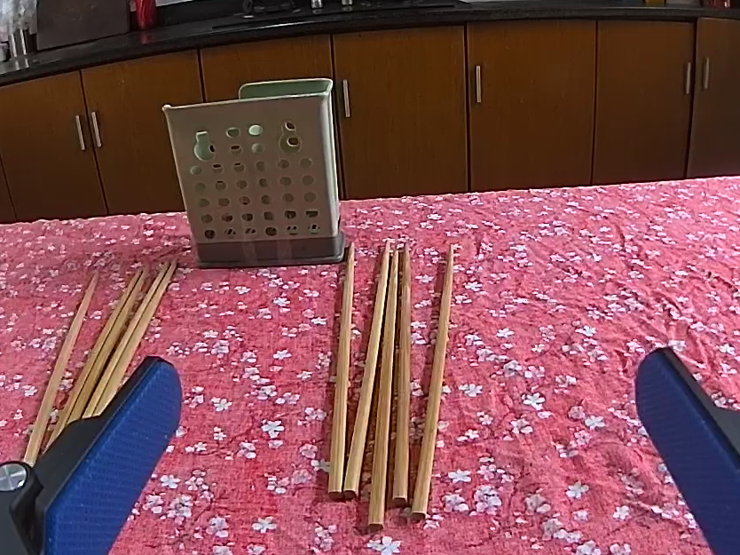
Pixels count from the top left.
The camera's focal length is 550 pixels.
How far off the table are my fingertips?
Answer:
About 13.4 centimetres
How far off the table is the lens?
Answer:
About 21.8 centimetres
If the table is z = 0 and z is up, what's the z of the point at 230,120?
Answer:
About 12.7 centimetres
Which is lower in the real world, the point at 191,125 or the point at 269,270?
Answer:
The point at 269,270
